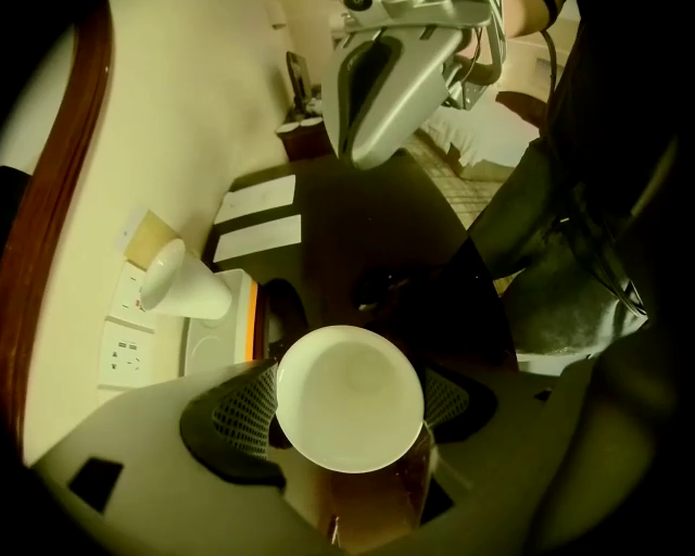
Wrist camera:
the surface at (430,151) behind the surface at (214,368) (depth) (cm)	155
viewer distance to the surface at (224,335) (cm)	17
the surface at (304,182) distance from lens (cm)	36
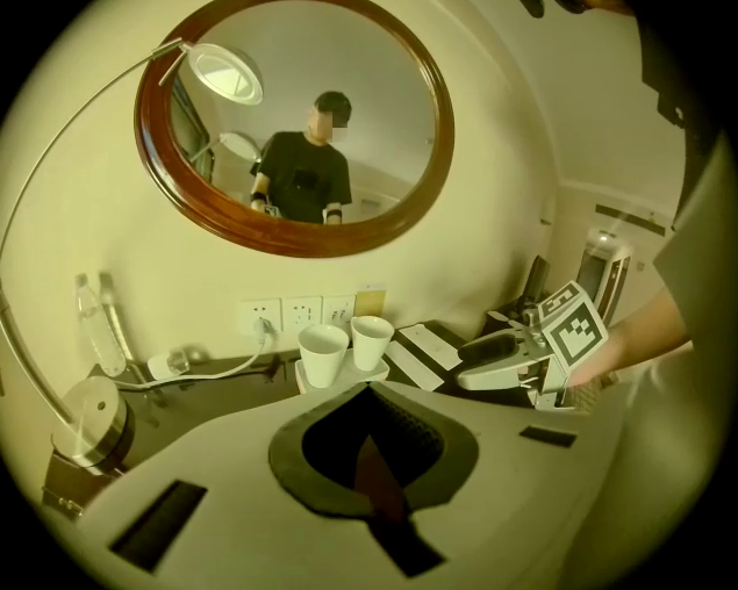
the surface at (420,297) behind the surface at (412,193) (depth) (cm)	19
viewer distance to the surface at (316,358) (cm)	25
the surface at (305,231) distance from lens (cm)	32
